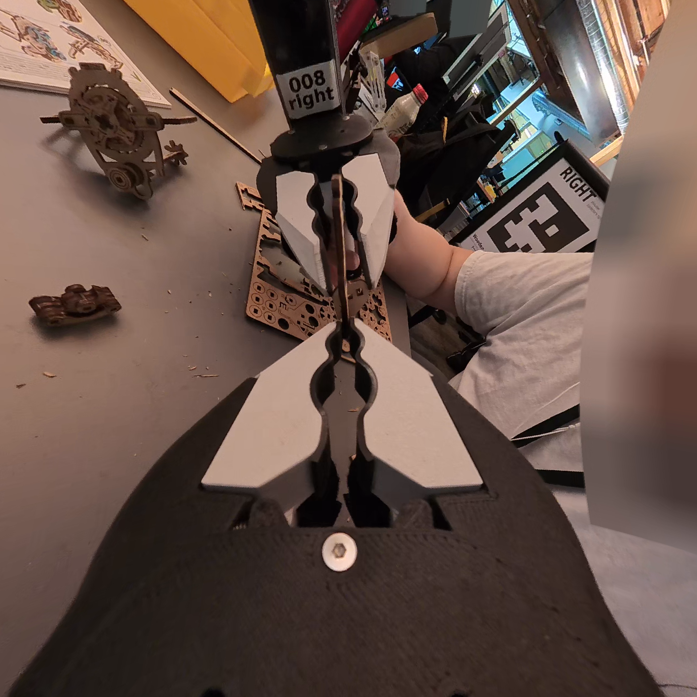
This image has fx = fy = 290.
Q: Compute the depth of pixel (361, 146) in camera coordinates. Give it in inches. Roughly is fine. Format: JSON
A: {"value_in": 8}
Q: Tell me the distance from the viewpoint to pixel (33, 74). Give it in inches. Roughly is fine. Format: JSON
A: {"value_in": 7}
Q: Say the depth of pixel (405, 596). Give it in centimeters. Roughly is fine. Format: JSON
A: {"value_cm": 5}
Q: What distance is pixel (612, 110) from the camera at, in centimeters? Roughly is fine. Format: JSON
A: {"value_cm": 476}
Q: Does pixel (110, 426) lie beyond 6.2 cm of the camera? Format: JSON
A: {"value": true}
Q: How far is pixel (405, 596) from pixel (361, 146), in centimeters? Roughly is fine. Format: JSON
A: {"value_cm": 23}
